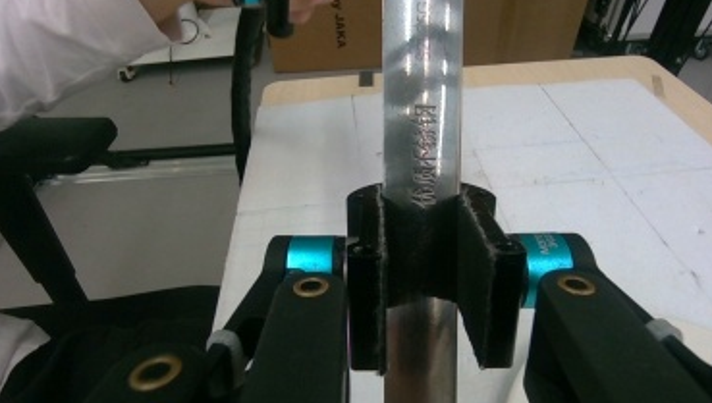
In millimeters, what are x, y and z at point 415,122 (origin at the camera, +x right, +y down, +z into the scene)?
(14, -18, 97)

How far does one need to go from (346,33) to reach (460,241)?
2.180 meters

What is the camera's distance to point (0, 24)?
370 mm

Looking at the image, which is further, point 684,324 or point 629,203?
point 629,203

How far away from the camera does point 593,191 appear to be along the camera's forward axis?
0.400 metres

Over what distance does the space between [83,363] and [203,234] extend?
94.2cm

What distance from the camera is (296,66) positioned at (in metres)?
2.216

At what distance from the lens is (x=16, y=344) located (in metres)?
0.441

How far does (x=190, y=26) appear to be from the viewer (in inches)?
96.68

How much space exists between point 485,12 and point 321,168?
1.828 m

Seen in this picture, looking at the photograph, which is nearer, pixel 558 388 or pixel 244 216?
pixel 558 388

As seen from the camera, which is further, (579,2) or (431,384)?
(579,2)

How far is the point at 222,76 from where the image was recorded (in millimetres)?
2203

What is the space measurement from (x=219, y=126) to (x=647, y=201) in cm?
170.7

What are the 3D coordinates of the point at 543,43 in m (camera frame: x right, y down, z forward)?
(0.929, -0.785, 2.037)

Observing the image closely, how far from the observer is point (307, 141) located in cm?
49.3

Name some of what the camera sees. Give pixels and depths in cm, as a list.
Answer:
- spatula (425,89): 9.6 cm

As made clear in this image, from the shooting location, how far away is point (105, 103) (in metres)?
2.050
